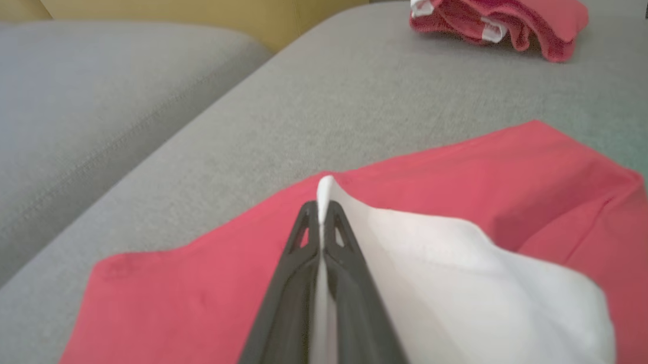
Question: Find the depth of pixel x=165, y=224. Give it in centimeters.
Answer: 17.4

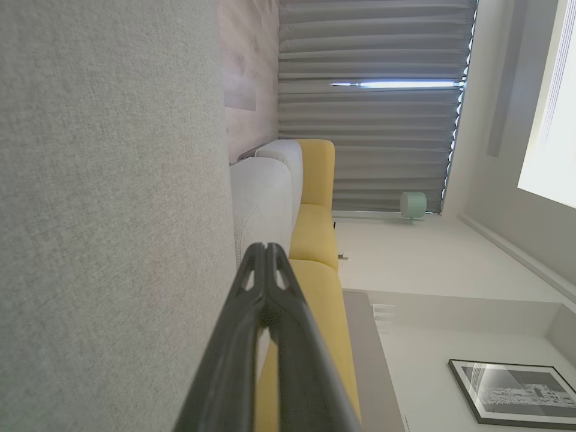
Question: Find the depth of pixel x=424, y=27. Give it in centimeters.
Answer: 323.2

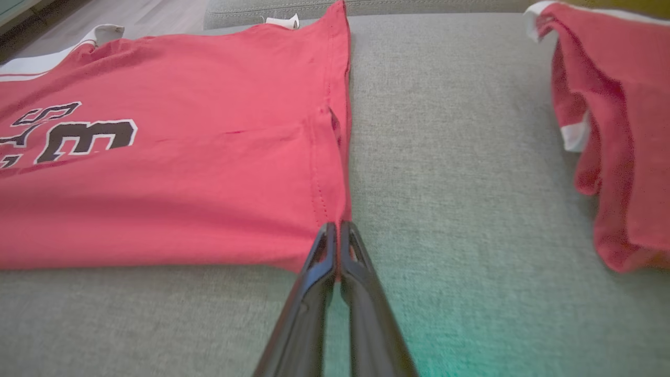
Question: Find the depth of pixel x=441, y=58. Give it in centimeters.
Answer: 19.3

